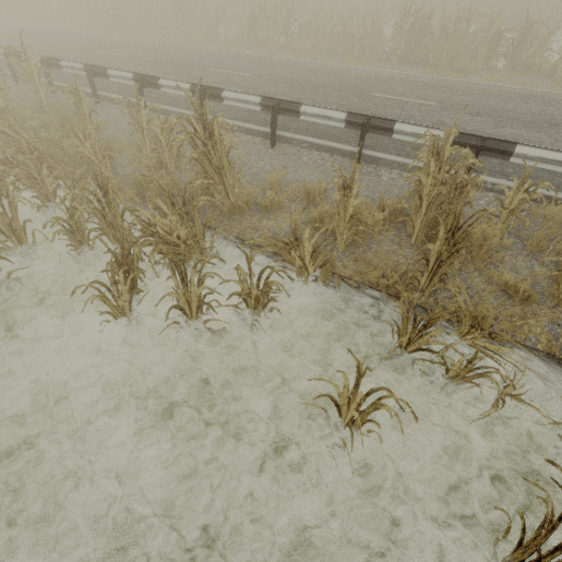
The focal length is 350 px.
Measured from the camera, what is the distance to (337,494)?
3520 mm

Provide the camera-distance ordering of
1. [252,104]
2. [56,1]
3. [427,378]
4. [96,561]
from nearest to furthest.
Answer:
[96,561] → [427,378] → [252,104] → [56,1]

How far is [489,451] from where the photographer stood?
3960 mm

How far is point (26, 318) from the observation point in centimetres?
510

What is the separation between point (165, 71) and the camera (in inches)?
480

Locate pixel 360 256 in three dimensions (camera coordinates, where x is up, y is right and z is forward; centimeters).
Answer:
(34, 117, 531)

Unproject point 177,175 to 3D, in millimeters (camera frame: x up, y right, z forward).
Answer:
(2116, -2106, 7051)

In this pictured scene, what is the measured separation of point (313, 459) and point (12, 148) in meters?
7.05

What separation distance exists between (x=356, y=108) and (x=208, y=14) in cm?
1617

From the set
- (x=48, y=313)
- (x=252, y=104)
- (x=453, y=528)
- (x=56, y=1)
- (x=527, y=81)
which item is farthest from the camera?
(x=56, y=1)

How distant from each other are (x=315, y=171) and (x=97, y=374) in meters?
5.47

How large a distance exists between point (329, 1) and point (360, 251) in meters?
24.9

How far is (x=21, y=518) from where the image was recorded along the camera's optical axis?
3.17 meters

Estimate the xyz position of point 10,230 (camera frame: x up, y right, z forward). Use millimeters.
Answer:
(789, -4291, 5323)

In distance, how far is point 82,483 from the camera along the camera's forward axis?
3438mm

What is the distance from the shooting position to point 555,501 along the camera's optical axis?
3.61 m

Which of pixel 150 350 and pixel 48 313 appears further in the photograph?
pixel 48 313

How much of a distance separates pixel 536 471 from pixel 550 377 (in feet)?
3.57

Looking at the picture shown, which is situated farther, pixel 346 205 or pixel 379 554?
pixel 346 205

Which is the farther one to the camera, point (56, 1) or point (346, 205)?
point (56, 1)

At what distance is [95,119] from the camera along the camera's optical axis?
8728 millimetres

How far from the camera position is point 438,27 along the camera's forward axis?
45.6ft

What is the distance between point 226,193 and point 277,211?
2.98 feet
